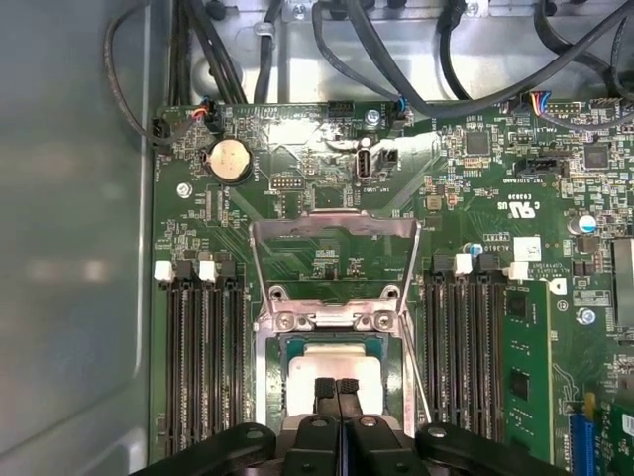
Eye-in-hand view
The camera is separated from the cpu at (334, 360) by 18 centimetres.
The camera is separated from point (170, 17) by 22 centimetres.
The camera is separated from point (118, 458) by 17 centimetres.
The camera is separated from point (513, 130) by 19 centimetres.
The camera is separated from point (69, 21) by 14 centimetres.
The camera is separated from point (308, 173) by 20 centimetres.
